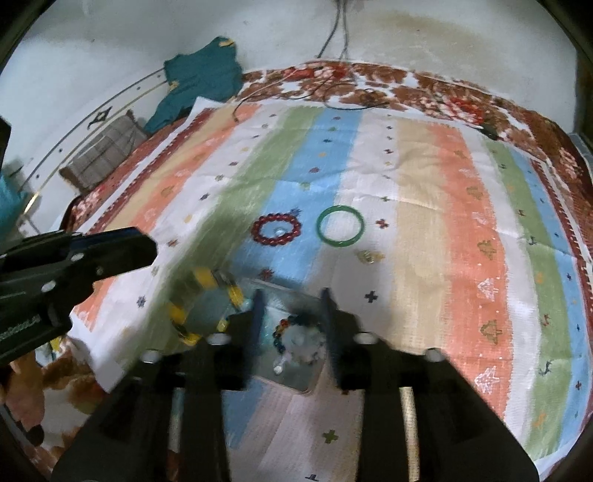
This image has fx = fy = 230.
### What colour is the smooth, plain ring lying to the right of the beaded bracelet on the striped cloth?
Green

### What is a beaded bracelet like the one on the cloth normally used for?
It is worn around the wrist as jewellery.

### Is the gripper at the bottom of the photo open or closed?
Open

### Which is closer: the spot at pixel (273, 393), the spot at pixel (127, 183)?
the spot at pixel (273, 393)

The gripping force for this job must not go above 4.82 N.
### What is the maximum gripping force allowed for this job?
4.82 N

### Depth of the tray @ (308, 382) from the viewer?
21.5 centimetres

